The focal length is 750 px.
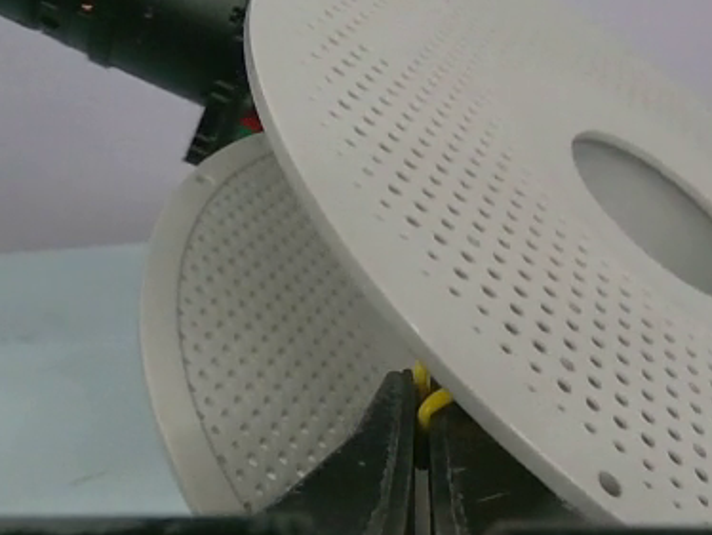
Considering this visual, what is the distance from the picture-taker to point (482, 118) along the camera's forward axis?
0.475 ft

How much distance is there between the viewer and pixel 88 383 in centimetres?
57.5

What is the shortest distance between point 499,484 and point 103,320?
593 mm

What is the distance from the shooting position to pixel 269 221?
0.615ft

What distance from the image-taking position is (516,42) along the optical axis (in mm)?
185

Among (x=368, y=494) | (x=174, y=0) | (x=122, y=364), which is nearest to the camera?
(x=368, y=494)

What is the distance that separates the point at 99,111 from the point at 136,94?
36 mm

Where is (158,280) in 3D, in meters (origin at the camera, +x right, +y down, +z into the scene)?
(-0.042, 0.003, 0.166)

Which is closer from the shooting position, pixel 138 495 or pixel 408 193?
pixel 408 193

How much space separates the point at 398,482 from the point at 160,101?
69.1 cm

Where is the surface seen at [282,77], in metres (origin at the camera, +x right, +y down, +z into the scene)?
(-0.012, -0.031, 0.124)

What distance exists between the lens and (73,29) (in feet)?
0.79

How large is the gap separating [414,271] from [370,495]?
3.1cm

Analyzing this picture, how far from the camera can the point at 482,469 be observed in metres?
0.09

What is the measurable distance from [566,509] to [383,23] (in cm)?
10.9

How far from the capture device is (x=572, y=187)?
141 mm

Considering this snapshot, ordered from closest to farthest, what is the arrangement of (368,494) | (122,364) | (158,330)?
1. (368,494)
2. (158,330)
3. (122,364)

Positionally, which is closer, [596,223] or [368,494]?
[368,494]

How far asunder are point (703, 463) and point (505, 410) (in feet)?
0.11

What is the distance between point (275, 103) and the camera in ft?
0.39

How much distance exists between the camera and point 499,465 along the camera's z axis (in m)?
0.09

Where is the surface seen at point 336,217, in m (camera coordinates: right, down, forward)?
(-0.003, -0.007, 0.103)
